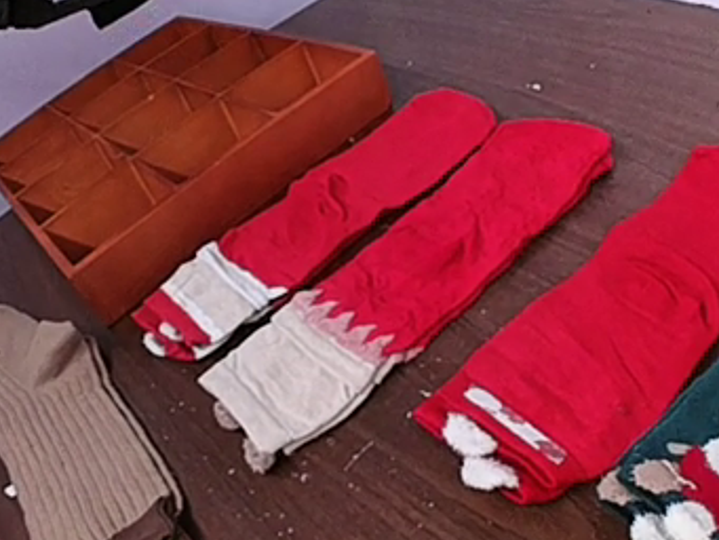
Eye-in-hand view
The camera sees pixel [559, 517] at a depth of 27 centimeters.
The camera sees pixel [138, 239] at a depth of 44 centimeters.
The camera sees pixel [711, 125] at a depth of 41 centimeters.
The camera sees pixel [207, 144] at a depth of 54 centimeters.
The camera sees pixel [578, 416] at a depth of 29 centimeters.
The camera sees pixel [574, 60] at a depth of 52 centimeters.
